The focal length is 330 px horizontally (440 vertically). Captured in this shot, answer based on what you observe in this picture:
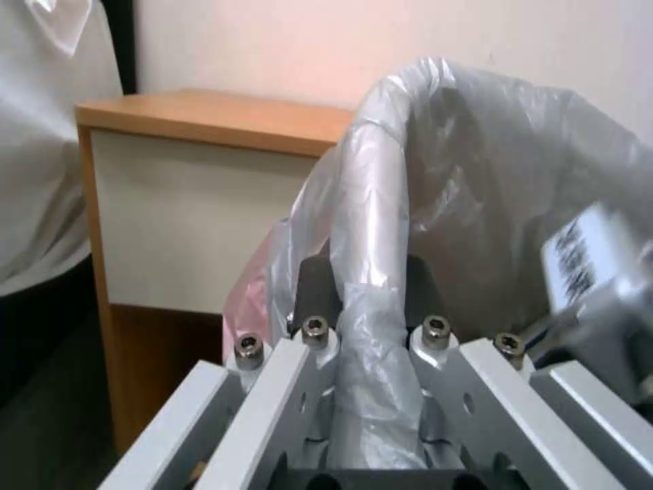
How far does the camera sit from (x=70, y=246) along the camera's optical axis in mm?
391

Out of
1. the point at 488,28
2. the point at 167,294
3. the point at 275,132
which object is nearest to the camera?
the point at 275,132

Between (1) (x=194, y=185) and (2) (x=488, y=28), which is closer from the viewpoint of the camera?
(1) (x=194, y=185)

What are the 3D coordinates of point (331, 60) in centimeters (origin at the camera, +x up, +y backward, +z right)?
(25.5, -61.1, 0.8)

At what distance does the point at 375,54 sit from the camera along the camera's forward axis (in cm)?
61.1

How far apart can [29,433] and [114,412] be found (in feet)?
0.380

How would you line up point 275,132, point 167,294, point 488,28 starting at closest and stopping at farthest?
point 275,132
point 167,294
point 488,28

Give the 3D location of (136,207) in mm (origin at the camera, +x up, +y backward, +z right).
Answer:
(30, -337, -194)

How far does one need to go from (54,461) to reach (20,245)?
308mm

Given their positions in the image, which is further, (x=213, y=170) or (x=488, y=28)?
(x=488, y=28)

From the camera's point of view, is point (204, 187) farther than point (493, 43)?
No

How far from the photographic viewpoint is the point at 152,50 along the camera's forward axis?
59.5cm

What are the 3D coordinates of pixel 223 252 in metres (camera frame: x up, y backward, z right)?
(-0.005, -0.353, -0.110)

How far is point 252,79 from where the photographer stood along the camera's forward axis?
24.23 inches

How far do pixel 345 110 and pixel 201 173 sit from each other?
13.52 inches

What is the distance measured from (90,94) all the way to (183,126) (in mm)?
237

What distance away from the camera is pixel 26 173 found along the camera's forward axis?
330mm

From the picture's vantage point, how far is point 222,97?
0.567 m

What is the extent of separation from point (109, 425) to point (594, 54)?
1.028 m

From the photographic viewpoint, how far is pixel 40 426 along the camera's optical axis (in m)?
0.448

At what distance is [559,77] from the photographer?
634 millimetres

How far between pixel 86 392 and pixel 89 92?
0.370 meters

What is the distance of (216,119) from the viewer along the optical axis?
34.0 centimetres
